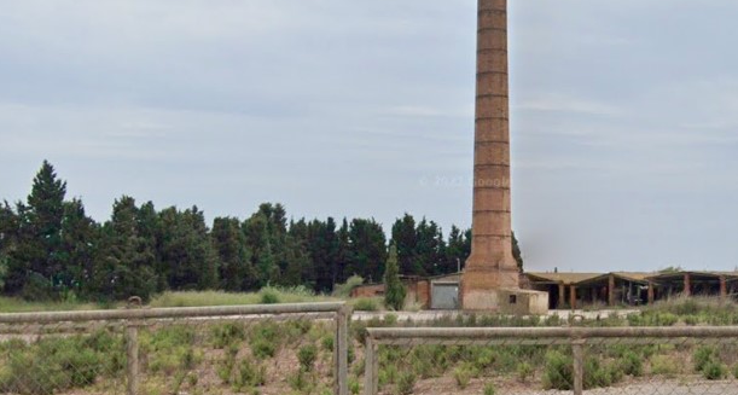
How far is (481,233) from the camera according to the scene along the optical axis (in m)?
50.3

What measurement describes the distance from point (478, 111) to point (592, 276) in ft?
70.5

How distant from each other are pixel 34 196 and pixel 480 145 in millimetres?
42068

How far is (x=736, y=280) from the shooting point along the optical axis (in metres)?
62.6

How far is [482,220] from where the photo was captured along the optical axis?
5010cm

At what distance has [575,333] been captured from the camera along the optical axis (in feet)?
18.4

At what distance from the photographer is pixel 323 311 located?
581 centimetres

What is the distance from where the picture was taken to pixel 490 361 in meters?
26.2

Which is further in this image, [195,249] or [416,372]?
[195,249]

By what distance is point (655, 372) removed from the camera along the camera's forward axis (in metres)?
24.8

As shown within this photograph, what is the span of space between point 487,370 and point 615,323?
18223 millimetres

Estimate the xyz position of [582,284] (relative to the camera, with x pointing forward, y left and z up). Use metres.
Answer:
(66.49, -13.33, -5.44)

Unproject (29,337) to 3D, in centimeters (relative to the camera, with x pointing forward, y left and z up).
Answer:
(3712, 1085, -453)

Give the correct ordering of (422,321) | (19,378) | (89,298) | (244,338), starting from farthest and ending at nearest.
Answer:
(89,298) → (422,321) → (244,338) → (19,378)

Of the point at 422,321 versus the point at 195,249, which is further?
the point at 195,249

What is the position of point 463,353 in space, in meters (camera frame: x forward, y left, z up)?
(26.76, -2.35, -3.85)

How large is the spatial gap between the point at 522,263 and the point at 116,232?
27.4m

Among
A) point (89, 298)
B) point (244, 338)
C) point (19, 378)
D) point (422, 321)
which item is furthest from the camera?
point (89, 298)

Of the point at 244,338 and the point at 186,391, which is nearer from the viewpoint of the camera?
the point at 186,391

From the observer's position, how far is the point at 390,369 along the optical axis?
962 inches

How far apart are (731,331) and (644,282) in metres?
60.9

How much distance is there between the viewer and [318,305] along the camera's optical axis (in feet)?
19.1

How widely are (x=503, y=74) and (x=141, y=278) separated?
35.4 metres
